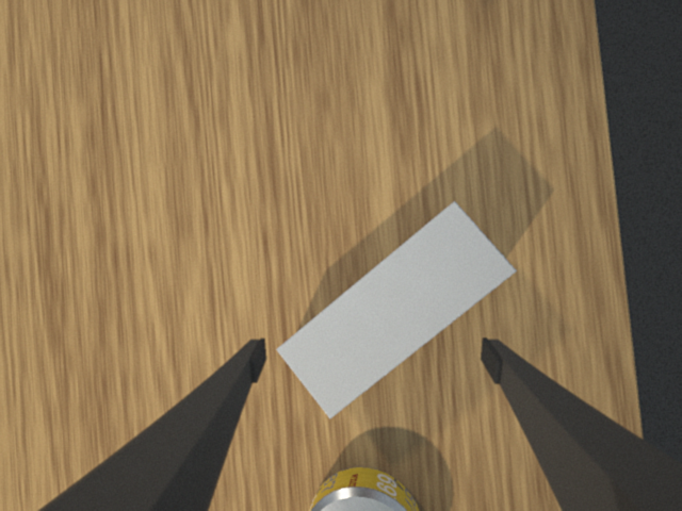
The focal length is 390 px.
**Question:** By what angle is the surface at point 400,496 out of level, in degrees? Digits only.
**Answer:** 89

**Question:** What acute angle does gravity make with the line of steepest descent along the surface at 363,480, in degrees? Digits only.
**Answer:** 0

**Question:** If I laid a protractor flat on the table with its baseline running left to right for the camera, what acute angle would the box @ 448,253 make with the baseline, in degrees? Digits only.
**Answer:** 40

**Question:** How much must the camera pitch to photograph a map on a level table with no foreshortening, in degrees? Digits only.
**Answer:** 9

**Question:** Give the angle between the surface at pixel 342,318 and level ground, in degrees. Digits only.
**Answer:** 0

